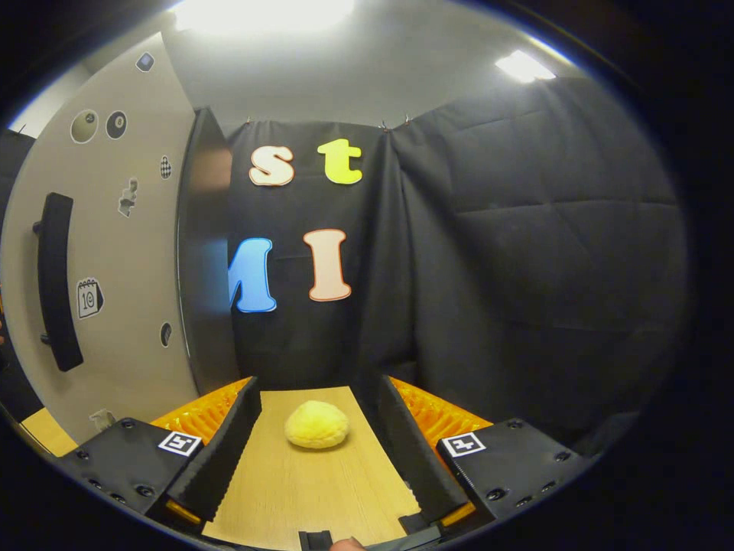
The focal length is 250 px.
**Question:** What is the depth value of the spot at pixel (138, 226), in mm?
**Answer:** Looking through the camera, the spot at pixel (138, 226) is about 223 mm away.

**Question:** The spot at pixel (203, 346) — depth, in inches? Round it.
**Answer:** The spot at pixel (203, 346) is at a depth of 16 in.

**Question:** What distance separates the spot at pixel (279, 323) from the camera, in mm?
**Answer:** The camera is separated from the spot at pixel (279, 323) by 881 mm.

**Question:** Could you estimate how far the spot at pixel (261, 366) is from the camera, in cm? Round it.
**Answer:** From the lens, the spot at pixel (261, 366) is about 84 cm away.

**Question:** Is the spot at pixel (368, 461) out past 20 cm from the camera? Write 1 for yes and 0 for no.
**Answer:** 1

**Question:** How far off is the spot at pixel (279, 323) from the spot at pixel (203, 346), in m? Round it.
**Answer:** Taking depth into account, the spot at pixel (203, 346) and the spot at pixel (279, 323) are 0.48 m apart.

